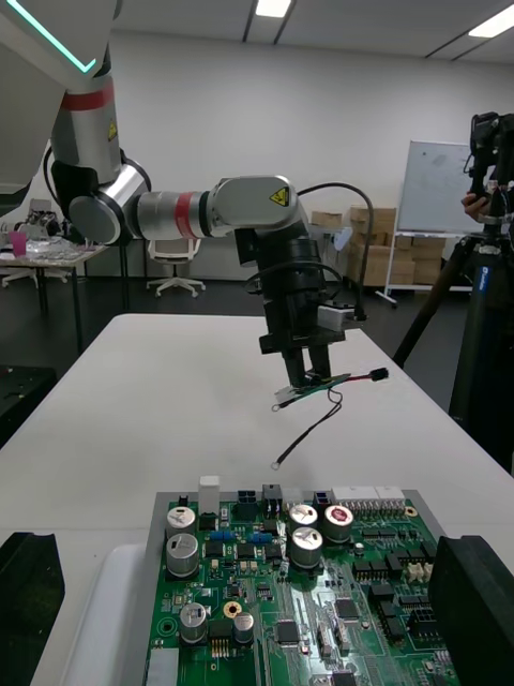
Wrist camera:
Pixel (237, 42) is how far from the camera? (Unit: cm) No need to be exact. 471 centimetres
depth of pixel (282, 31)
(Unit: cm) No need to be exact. 450 centimetres
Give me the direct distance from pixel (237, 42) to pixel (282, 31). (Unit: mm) 537 millimetres
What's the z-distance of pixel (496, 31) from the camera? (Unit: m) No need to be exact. 4.38 metres
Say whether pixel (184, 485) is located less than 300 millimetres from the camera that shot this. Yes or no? no
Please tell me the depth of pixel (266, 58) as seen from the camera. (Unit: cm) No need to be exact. 477 centimetres
